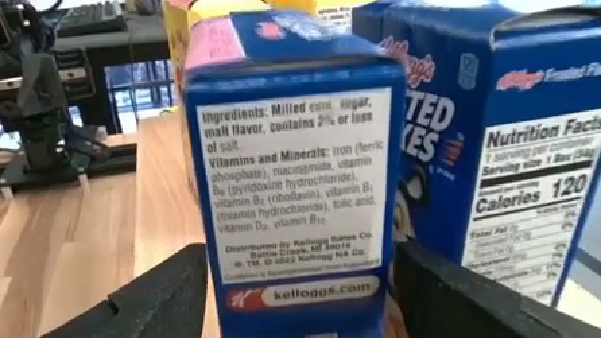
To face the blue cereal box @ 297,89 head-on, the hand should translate 0.005 m left and 0.044 m up.
